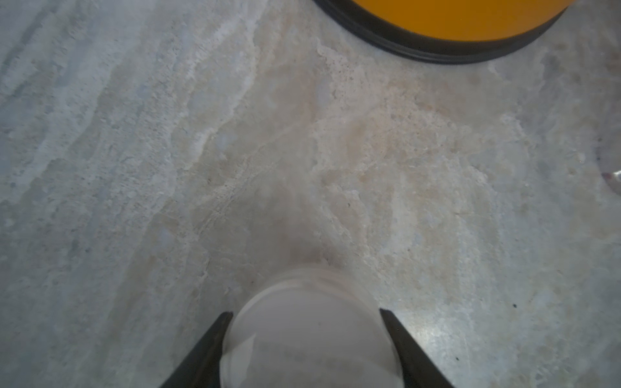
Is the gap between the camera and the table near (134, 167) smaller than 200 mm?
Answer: Yes
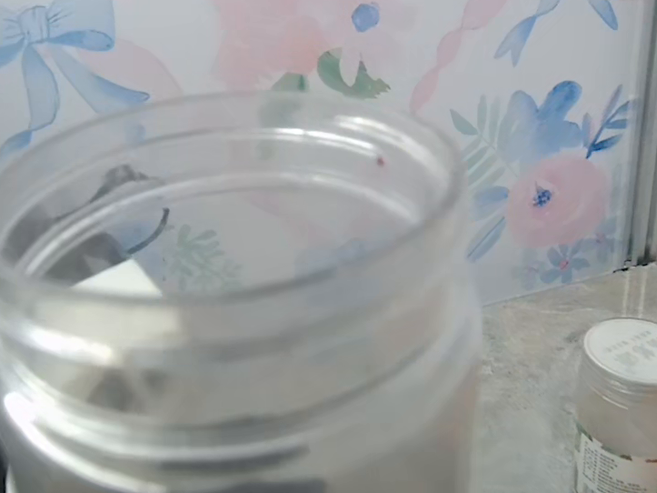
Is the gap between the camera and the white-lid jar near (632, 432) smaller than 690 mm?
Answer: Yes
